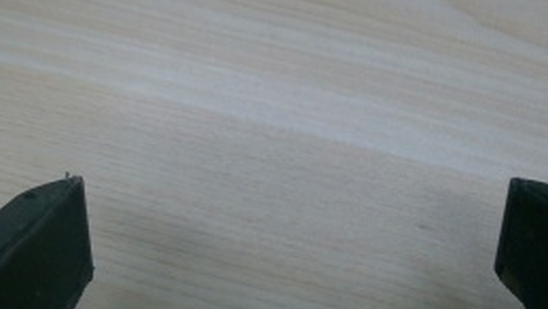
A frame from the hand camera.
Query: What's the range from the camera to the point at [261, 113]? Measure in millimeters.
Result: 130 millimeters
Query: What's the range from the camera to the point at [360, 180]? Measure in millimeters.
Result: 121 millimeters
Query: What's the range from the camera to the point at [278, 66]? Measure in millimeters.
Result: 137 millimeters
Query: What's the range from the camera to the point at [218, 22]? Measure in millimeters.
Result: 145 millimeters
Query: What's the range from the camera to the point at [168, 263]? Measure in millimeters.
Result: 110 millimeters
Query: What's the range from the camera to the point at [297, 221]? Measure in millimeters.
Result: 116 millimeters
